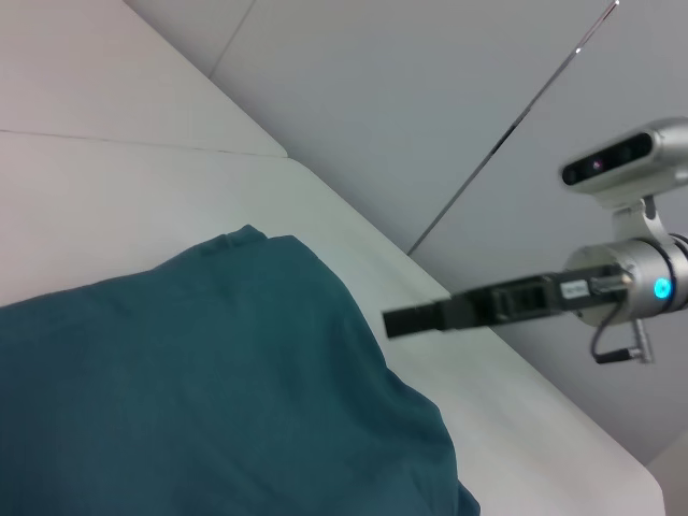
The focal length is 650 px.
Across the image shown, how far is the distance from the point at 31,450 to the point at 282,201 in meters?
0.461

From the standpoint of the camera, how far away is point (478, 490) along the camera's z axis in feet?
1.535

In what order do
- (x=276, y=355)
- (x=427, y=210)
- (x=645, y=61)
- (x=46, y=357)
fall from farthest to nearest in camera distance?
(x=427, y=210)
(x=645, y=61)
(x=276, y=355)
(x=46, y=357)

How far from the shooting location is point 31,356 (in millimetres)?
298

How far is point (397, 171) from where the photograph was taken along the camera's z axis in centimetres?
85.0

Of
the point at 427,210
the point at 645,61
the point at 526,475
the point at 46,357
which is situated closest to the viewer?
the point at 46,357

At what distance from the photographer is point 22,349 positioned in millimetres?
298

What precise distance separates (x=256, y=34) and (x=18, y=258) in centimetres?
63.1

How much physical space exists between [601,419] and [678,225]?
0.238 metres

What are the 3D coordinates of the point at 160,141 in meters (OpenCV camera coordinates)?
(-0.168, -0.115, 0.629)

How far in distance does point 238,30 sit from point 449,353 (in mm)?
554

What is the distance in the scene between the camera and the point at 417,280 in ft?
2.532

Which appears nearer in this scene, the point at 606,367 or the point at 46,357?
the point at 46,357

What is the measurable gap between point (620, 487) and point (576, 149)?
36.7 centimetres

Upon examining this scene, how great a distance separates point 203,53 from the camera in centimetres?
94.7

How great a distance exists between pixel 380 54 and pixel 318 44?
0.291ft

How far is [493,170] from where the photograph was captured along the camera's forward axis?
799mm

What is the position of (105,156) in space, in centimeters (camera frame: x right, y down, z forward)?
(-18.6, -8.5, 53.1)

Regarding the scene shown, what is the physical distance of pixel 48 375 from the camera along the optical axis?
0.294m

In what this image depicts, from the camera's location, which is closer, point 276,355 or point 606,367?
point 276,355

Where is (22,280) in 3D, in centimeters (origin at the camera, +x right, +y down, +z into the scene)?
(-16.7, 1.0, 35.2)

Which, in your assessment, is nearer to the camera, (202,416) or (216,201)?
(202,416)

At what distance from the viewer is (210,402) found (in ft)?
1.143
